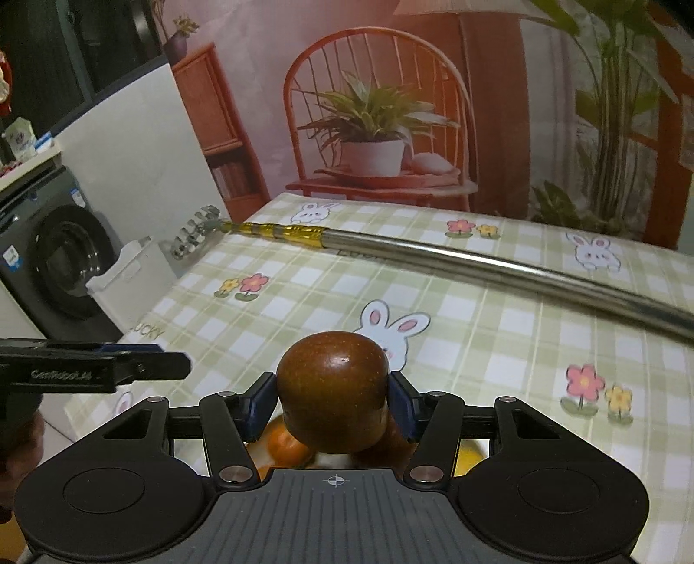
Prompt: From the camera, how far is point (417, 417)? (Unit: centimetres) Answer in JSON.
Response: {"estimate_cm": 9.6}

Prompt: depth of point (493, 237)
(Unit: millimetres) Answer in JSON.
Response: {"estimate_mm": 398}

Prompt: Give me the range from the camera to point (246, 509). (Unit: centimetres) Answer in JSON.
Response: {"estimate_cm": 4.7}

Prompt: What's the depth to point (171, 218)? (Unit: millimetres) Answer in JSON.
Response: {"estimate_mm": 1330}

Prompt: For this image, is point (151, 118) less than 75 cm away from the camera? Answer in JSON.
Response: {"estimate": false}

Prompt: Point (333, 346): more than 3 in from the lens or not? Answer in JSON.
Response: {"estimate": true}

